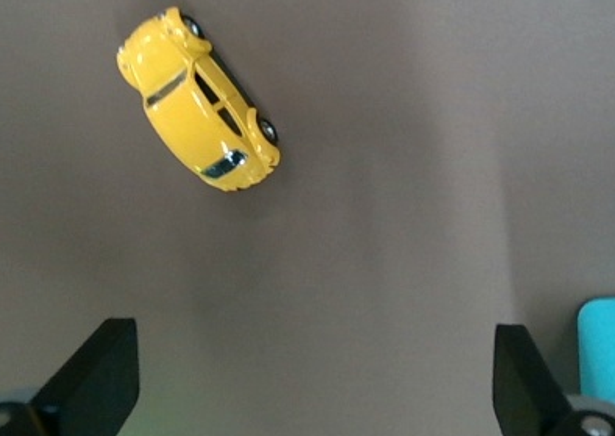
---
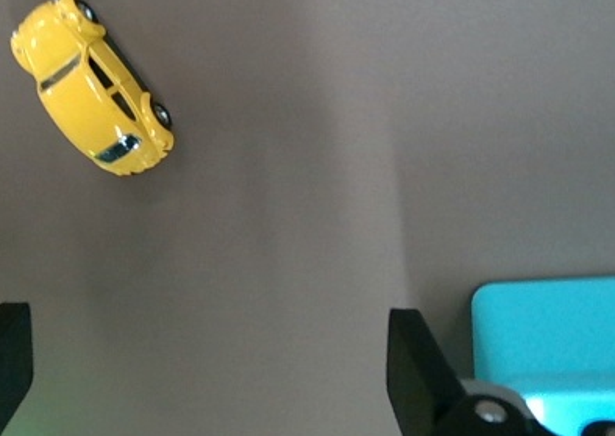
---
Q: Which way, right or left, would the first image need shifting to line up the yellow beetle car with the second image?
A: left
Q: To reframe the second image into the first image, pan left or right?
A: left
